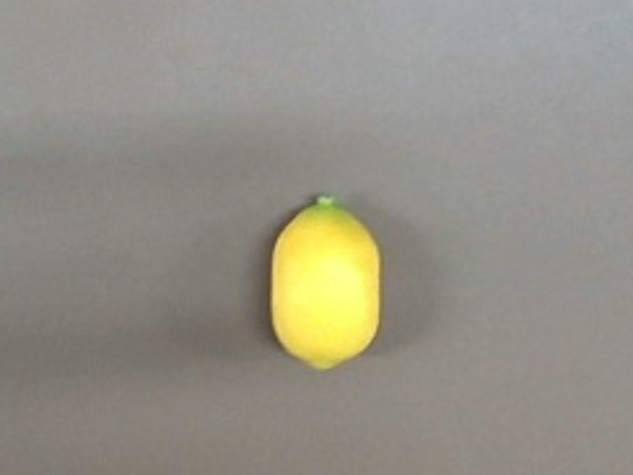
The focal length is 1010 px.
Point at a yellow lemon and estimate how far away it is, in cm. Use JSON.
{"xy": [322, 289], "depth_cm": 51.7}
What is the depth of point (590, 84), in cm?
55.3
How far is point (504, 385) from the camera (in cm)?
59.4
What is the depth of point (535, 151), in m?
0.562
